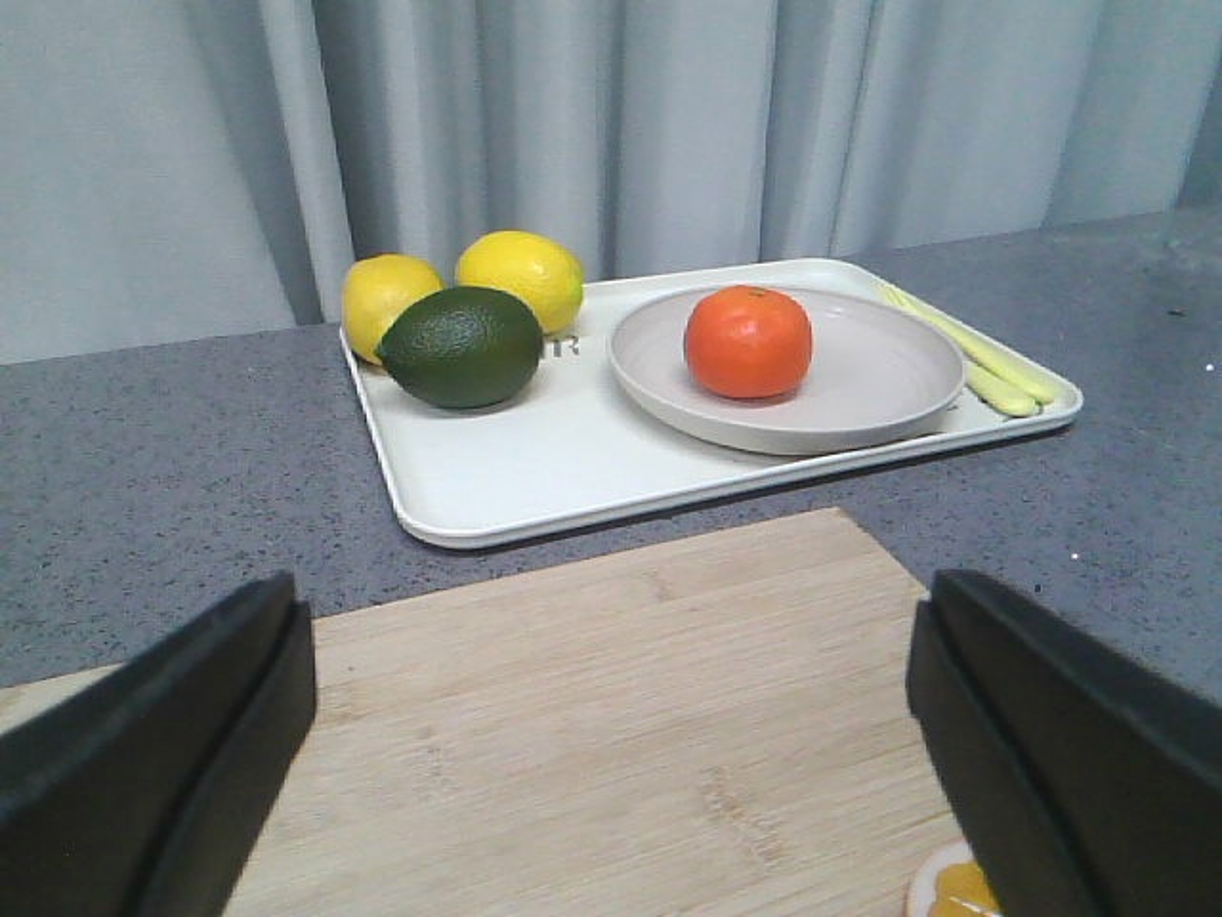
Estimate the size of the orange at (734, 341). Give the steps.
Physical span ≈ 6.8 cm
Endpoints: (684, 341), (812, 341)
Apparent span = 812 - 684 = 128 px
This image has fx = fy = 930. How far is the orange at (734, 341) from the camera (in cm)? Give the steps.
Distance from the camera = focal length * physical span / apparent span = 930 * 6.8 / 128 = 49.4 cm
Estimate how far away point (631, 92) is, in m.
0.667
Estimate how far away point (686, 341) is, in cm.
51.3
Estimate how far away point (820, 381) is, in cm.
55.2
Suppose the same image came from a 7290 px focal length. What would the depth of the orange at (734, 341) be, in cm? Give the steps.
Distance from the camera = focal length * physical span / apparent span = 7290 * 6.8 / 128 = 387.3 cm
